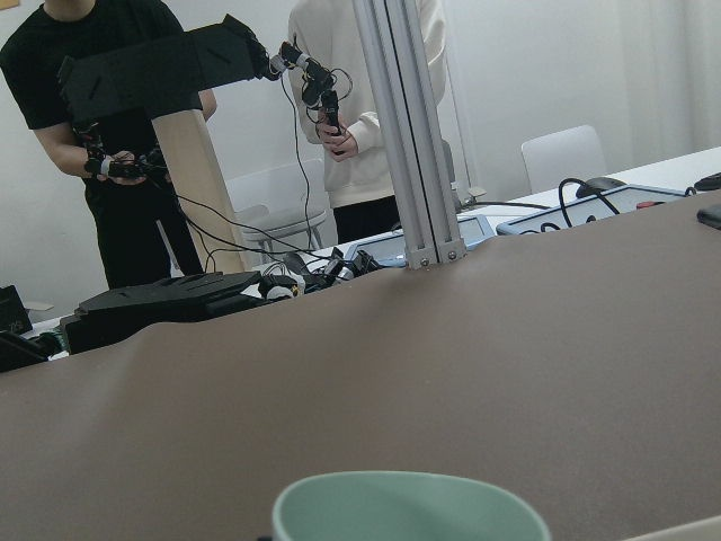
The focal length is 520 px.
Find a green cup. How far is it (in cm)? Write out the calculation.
Position in the image: (346, 506)
Endpoints: (274, 506), (528, 506)
Size in pixels = 528 - 274 = 254 px
Actual size ≈ 9.0 cm
Depth = focal length · actual size / size in pixels = 520 · 9.0 / 254 = 18.4 cm
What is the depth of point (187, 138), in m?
1.16
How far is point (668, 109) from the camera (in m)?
2.22
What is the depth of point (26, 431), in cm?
45.8
